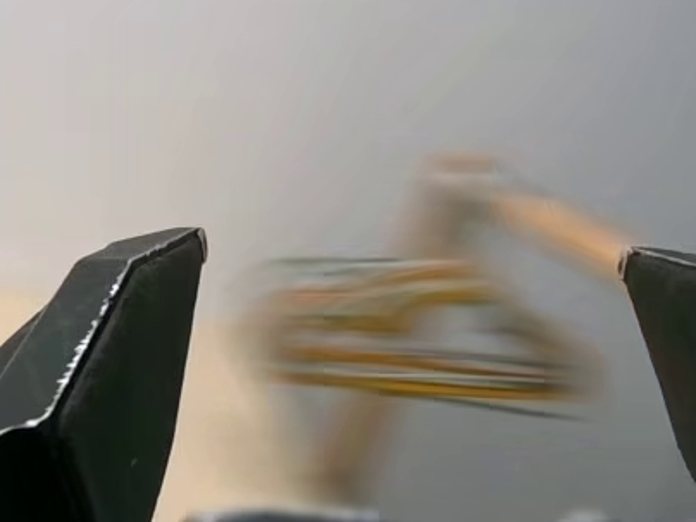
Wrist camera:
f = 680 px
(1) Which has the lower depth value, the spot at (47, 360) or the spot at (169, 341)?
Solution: The spot at (47, 360).
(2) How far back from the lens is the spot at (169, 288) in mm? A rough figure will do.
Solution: 86 millimetres.
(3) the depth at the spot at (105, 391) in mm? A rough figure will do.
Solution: 66 millimetres.
